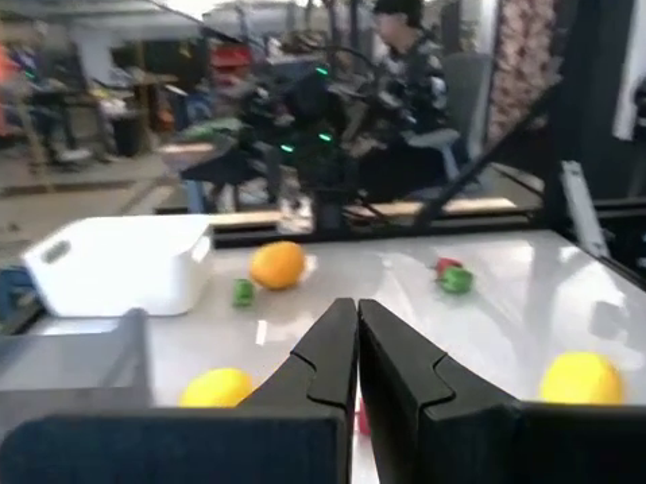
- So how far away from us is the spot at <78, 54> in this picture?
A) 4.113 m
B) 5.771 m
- A)
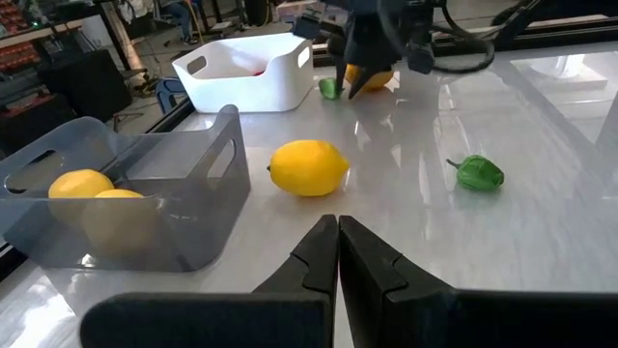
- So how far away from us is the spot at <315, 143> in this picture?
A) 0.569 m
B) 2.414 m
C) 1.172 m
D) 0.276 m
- D)
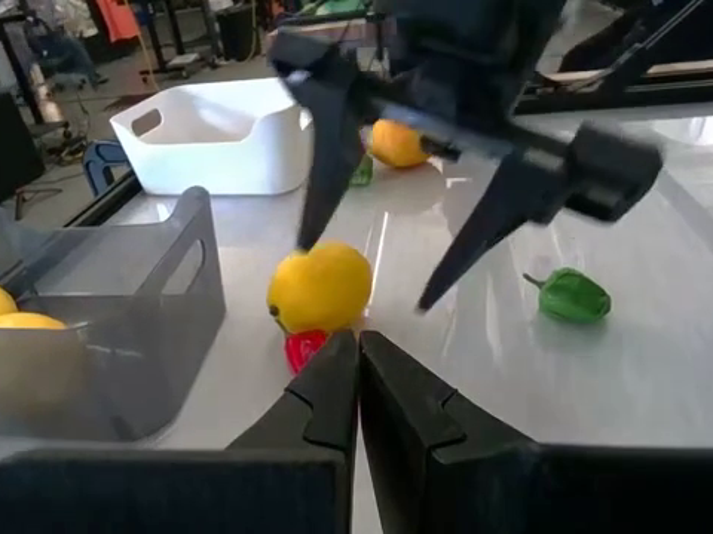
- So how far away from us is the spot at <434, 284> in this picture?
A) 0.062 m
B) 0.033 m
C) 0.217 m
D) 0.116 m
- C)
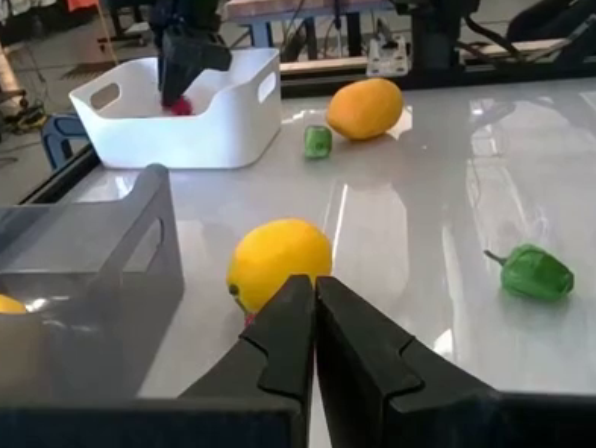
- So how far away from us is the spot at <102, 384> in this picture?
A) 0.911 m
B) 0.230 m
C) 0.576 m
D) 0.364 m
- B)
